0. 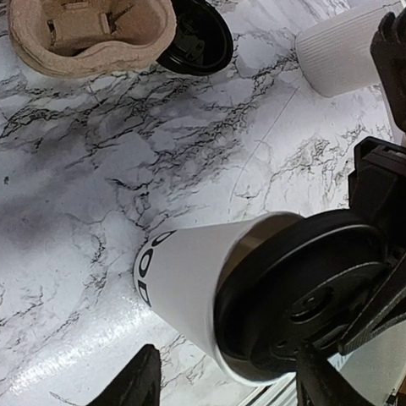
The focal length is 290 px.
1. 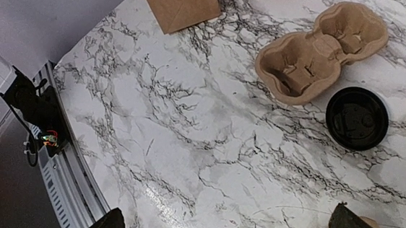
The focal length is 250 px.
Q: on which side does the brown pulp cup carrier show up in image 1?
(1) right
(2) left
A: 1
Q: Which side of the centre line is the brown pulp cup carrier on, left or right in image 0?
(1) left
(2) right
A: 1
